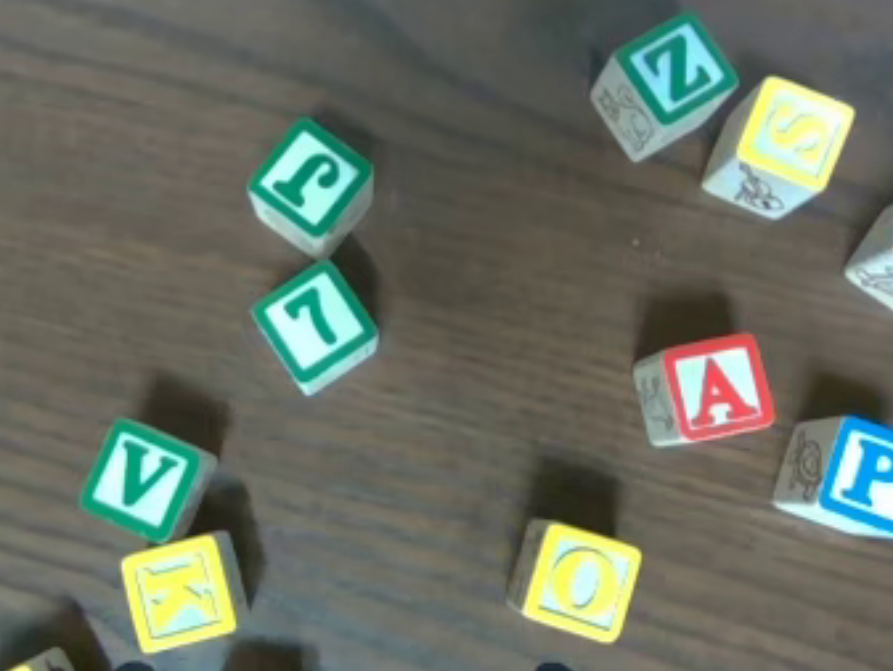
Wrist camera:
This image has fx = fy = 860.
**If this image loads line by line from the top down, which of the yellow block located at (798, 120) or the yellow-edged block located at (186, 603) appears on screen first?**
the yellow block

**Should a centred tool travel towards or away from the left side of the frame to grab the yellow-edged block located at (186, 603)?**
towards

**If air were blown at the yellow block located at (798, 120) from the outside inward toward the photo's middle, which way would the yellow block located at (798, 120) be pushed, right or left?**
left

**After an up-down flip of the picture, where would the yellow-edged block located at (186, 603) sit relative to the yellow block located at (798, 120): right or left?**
left

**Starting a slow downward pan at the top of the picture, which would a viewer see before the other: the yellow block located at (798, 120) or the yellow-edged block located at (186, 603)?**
the yellow block

